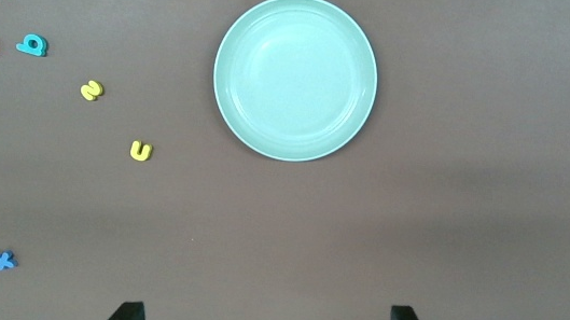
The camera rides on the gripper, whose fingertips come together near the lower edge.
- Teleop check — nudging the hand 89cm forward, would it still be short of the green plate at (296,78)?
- no
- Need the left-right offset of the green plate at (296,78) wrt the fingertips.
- From here, 0.5in right.
